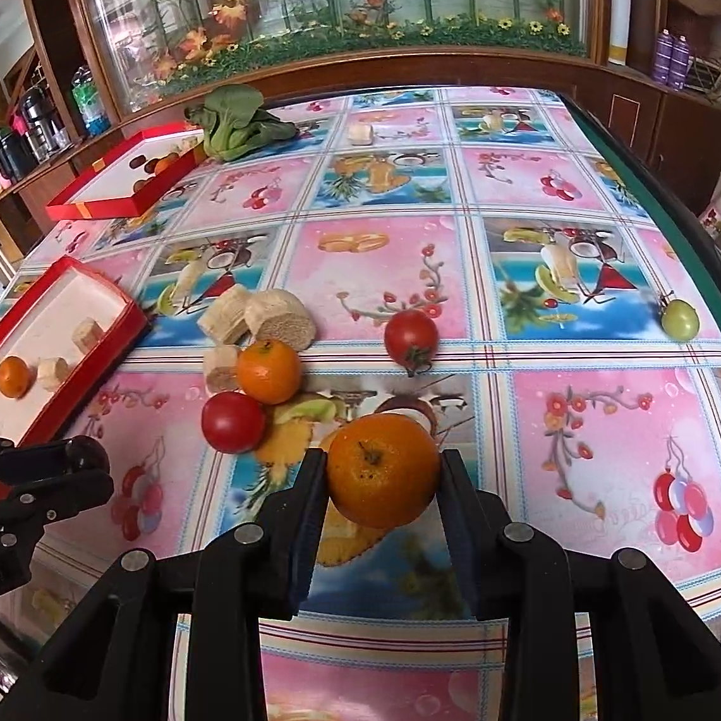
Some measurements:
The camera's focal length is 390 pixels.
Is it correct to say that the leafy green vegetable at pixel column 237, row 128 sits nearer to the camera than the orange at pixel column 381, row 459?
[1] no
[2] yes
1

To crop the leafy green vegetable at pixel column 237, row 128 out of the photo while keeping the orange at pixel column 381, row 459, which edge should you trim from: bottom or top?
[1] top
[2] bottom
1

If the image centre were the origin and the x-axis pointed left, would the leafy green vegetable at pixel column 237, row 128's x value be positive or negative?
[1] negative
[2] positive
2

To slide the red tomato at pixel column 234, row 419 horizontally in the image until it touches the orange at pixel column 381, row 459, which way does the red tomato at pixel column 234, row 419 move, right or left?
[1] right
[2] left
1

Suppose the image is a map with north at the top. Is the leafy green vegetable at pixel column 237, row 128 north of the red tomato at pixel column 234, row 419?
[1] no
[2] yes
2

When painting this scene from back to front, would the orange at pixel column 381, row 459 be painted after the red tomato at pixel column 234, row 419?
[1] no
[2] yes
2

